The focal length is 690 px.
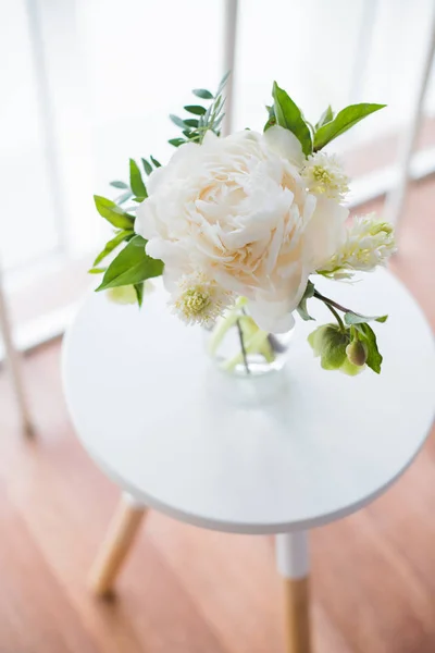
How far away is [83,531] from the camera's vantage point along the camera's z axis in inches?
45.8

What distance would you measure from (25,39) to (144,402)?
29.6 inches

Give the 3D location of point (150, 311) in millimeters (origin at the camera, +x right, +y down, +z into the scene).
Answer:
(-88, -19, 903)

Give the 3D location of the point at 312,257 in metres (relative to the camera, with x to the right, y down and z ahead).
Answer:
(0.08, -0.06, 0.55)

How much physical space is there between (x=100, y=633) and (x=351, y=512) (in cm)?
54

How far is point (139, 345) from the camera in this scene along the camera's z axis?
863 mm

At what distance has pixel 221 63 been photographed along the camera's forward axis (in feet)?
3.60

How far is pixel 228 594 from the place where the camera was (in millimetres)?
1098

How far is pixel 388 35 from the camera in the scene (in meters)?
1.78

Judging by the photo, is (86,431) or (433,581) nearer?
(86,431)

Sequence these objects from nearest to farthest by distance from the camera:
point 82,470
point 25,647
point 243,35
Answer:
1. point 25,647
2. point 82,470
3. point 243,35

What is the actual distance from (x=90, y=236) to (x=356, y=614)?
3.12 feet

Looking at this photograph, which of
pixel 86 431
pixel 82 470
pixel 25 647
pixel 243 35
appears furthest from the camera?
pixel 243 35

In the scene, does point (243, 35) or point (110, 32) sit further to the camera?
point (243, 35)

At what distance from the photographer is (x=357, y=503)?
714mm

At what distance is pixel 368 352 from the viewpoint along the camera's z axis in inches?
22.7

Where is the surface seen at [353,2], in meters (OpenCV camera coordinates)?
(0.33, -0.78, 1.65)

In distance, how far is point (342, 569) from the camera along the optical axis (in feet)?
3.70

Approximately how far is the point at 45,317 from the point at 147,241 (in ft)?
2.82

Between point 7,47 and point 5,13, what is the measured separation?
0.06 meters

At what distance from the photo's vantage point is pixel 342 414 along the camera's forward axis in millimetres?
794

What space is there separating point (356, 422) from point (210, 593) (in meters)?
0.48

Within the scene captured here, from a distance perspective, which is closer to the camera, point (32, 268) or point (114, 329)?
point (114, 329)
